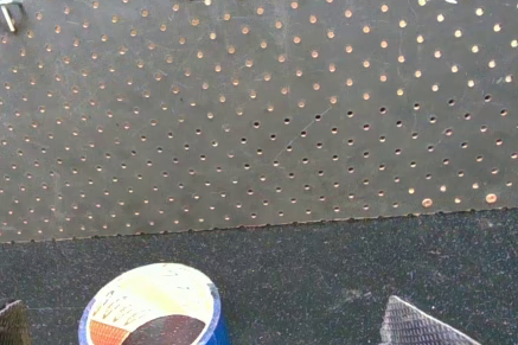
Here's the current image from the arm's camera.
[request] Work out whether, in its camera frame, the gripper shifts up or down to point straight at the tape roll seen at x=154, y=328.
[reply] down
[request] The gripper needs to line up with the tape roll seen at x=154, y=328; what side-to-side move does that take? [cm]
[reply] left 4.1
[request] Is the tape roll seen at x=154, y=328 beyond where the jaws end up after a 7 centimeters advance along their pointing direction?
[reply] yep
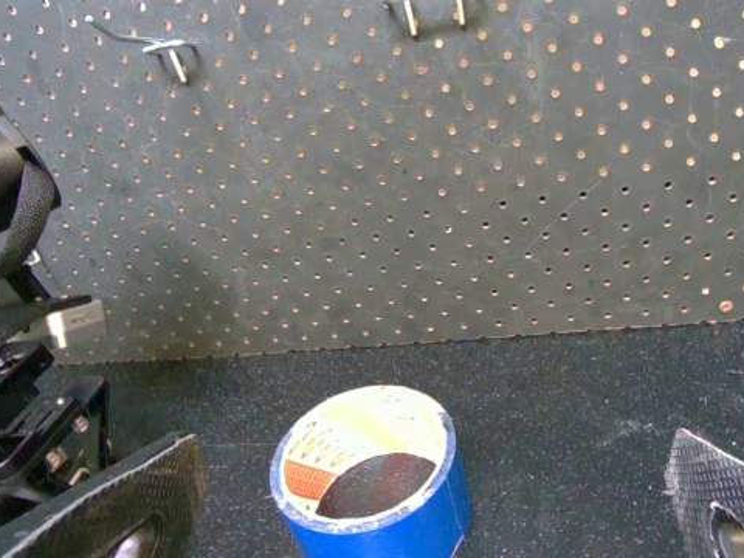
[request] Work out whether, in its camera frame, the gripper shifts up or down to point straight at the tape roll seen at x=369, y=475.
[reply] down
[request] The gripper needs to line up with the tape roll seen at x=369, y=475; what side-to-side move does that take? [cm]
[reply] left 4.0
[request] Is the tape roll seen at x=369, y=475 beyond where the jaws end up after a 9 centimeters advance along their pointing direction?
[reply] yep
